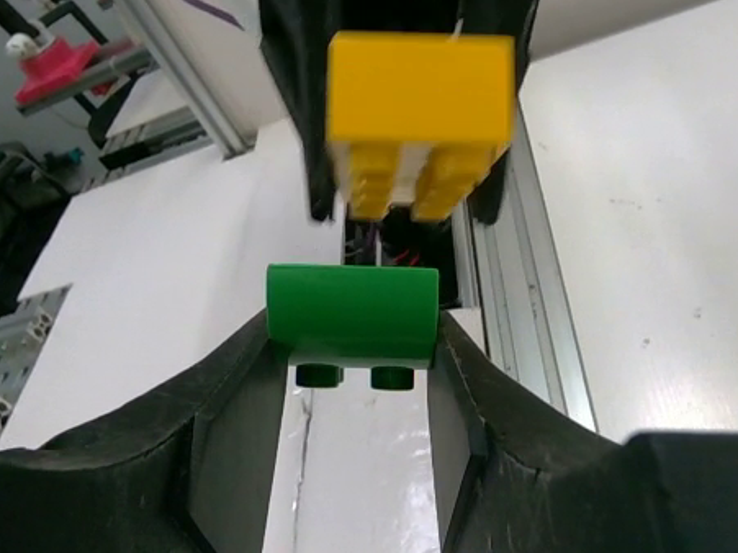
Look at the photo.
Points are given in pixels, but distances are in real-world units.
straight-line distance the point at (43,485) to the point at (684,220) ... 524 mm
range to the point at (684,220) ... 492 mm
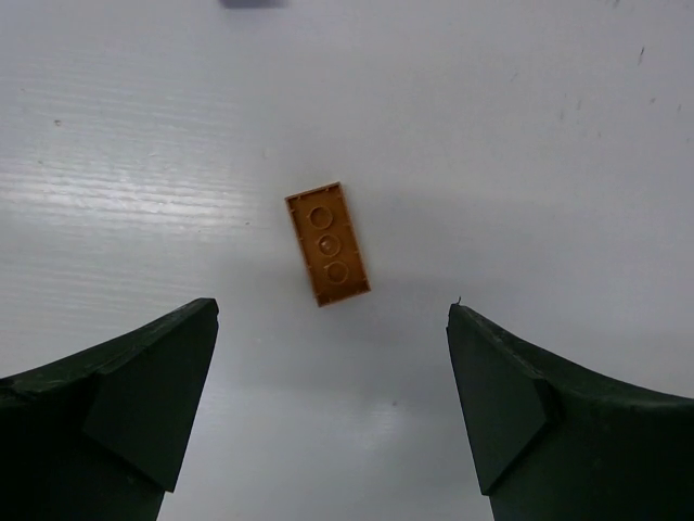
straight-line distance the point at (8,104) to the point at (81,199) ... 58 mm
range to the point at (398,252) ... 254 mm
